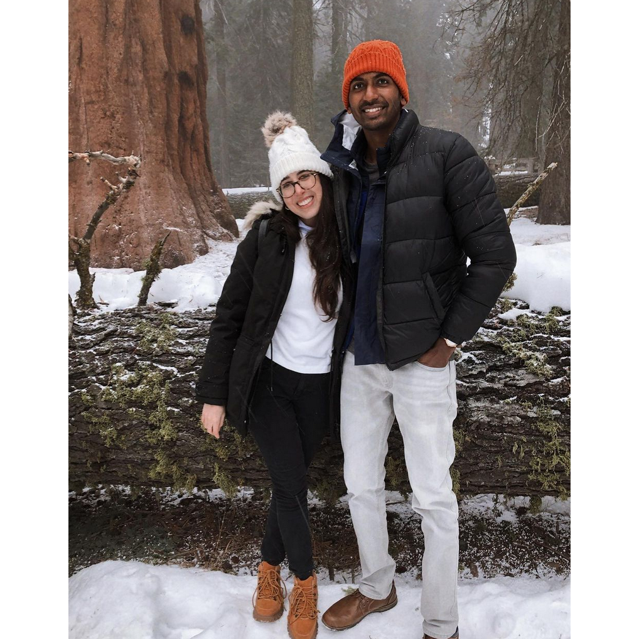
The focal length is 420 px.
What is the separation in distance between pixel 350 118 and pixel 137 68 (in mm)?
2717

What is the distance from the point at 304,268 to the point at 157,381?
3.85 ft

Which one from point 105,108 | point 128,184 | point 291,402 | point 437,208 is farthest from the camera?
point 105,108

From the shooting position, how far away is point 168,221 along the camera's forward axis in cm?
371

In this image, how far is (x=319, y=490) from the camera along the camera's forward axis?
2332mm

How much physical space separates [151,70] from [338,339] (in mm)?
3211

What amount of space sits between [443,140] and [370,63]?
0.38 m

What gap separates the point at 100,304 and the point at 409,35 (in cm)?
323

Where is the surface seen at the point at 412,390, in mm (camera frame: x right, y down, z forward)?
(357, 273, 1617)

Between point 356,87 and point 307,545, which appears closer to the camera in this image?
point 356,87

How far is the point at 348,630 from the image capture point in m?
1.94

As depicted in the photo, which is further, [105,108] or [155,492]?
[105,108]

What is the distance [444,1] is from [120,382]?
3.79 m

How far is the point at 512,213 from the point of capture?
10.0 ft

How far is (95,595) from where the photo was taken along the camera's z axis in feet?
6.96

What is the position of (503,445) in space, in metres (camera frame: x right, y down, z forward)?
(0.93, 0.64, 2.13)

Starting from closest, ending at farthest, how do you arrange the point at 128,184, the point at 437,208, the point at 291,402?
the point at 437,208 < the point at 291,402 < the point at 128,184

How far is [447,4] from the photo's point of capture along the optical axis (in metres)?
3.46

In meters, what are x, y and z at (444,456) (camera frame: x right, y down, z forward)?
(0.48, 0.53, 1.64)

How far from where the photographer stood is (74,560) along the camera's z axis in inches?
95.6

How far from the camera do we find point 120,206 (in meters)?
3.60

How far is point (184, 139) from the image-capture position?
12.4 ft

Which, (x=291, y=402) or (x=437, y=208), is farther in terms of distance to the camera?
(x=291, y=402)
